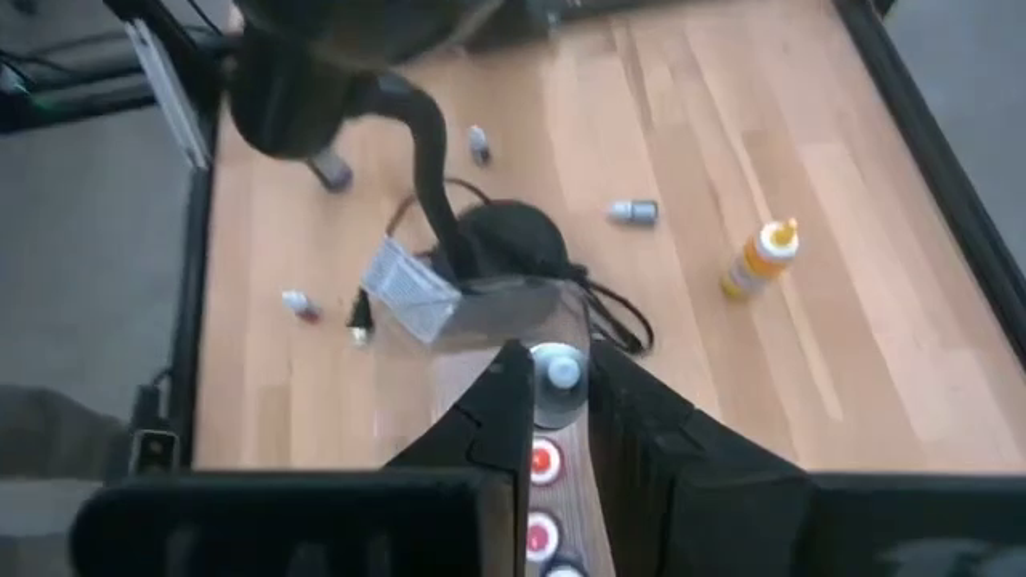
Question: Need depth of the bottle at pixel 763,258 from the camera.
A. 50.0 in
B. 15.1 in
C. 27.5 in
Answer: B. 15.1 in

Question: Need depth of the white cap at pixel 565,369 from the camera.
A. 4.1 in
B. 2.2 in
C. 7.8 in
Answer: A. 4.1 in

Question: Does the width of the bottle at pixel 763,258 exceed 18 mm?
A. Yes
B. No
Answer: A. Yes

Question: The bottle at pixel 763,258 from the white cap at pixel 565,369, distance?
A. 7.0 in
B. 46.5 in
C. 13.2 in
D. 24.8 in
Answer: C. 13.2 in

